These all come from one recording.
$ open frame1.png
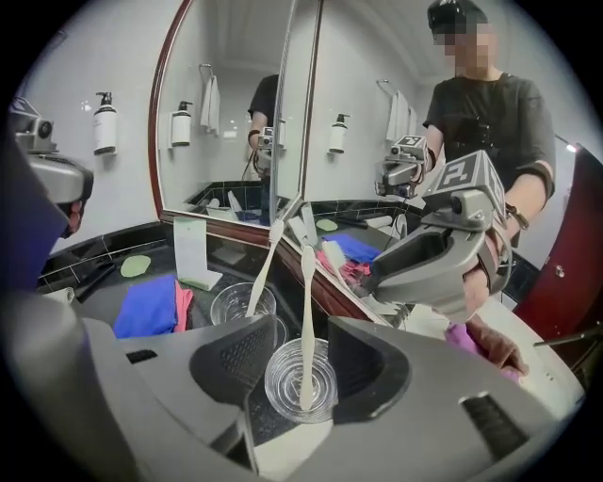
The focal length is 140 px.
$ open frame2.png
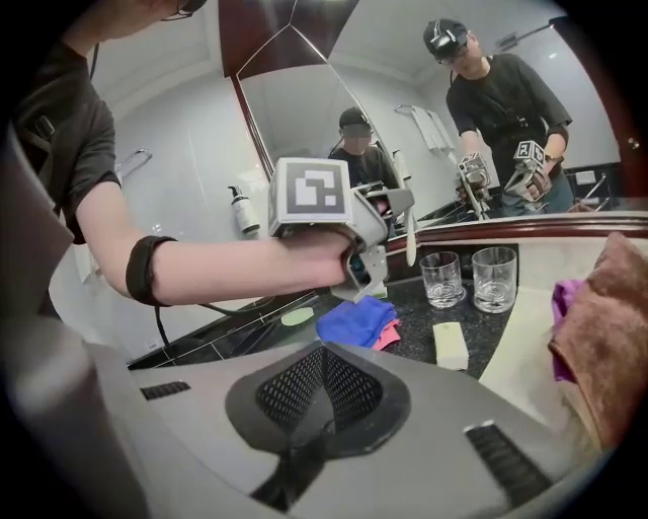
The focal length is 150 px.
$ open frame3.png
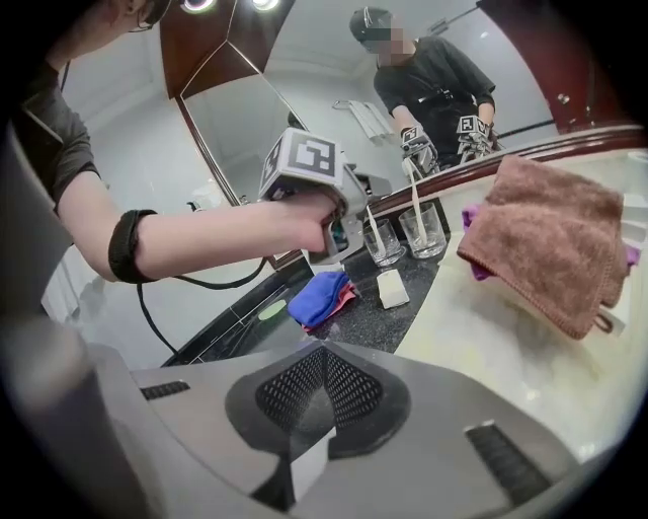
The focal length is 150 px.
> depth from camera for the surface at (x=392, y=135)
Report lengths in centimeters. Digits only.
118.3
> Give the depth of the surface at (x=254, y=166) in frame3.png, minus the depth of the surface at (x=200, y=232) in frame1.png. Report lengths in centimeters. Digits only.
133.5
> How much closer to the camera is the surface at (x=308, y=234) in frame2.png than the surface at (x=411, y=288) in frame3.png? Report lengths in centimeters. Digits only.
8.7
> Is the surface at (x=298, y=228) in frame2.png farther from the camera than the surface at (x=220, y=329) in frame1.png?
Yes
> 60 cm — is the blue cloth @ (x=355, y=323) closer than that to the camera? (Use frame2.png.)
Yes
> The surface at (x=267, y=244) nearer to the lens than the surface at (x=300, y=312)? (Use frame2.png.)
Yes
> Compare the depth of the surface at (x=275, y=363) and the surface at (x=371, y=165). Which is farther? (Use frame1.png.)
surface at (x=371, y=165)
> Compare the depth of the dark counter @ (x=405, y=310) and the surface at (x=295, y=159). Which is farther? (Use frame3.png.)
dark counter @ (x=405, y=310)
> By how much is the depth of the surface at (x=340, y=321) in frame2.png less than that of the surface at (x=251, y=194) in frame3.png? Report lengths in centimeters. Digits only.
126.4
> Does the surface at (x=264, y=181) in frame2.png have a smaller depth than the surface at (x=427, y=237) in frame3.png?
No
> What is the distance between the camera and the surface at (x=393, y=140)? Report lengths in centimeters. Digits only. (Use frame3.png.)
119.9
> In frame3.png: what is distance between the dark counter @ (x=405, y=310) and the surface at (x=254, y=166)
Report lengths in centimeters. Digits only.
208.3
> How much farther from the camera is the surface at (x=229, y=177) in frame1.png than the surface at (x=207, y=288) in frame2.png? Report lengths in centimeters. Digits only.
114.2
